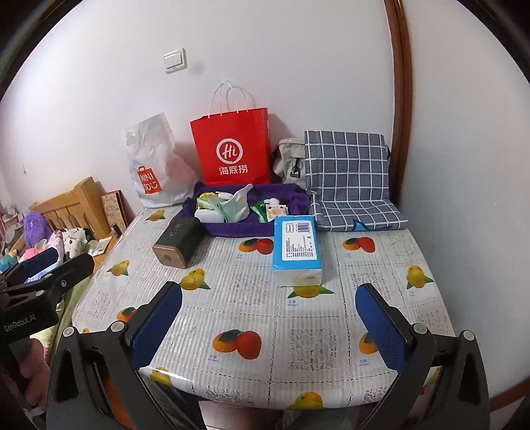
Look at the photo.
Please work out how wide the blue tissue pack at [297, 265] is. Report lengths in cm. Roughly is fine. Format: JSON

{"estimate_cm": 9}

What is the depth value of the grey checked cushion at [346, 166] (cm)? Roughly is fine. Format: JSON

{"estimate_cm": 55}

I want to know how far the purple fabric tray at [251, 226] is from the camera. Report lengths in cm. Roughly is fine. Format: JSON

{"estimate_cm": 50}

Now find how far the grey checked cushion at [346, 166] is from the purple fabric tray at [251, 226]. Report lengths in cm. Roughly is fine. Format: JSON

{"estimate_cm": 33}

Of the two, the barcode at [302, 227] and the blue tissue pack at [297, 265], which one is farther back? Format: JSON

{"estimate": "barcode"}

